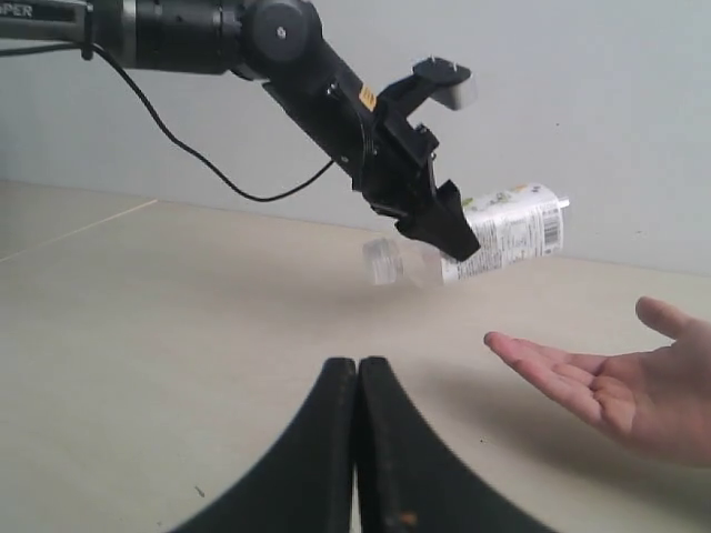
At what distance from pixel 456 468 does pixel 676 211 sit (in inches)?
25.20

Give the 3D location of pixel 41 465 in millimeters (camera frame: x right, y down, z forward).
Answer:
(-251, 178, 445)

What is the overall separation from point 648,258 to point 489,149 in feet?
0.744

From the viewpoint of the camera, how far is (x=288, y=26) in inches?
13.94

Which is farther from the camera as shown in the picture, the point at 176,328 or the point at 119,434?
the point at 176,328

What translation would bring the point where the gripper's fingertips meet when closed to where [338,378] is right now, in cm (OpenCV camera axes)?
(-0.4, -0.8, -1.6)

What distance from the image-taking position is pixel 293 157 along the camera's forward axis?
87.7 centimetres

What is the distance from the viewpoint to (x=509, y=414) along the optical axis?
0.444 meters

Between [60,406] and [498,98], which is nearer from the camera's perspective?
[60,406]

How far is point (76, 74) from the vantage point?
1065mm

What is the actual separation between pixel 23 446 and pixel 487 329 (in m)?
0.436

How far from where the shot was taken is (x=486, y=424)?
0.436m

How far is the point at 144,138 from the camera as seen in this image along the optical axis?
1.045m

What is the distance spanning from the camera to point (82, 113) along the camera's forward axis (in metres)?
1.112

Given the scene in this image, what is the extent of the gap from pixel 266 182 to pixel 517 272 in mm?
458

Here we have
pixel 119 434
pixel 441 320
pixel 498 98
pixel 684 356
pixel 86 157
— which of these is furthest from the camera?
pixel 86 157

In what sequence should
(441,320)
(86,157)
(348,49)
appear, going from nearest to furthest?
(441,320), (348,49), (86,157)

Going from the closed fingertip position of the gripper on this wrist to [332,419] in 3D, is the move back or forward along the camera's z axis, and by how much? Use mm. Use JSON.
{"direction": "back", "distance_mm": 31}

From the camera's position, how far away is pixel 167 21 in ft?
1.129

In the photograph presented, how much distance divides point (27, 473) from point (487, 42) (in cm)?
62.3

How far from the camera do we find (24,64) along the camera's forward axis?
114.2 cm

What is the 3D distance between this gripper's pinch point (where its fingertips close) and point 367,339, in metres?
0.453

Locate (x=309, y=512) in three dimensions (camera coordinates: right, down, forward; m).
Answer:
(-0.005, 0.031, 0.064)

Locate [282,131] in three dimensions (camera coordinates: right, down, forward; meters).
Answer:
(-0.111, -0.179, 0.864)

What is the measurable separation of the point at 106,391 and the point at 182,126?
571 mm

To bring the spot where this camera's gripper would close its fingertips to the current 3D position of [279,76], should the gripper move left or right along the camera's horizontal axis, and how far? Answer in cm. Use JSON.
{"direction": "left", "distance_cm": 5.1}
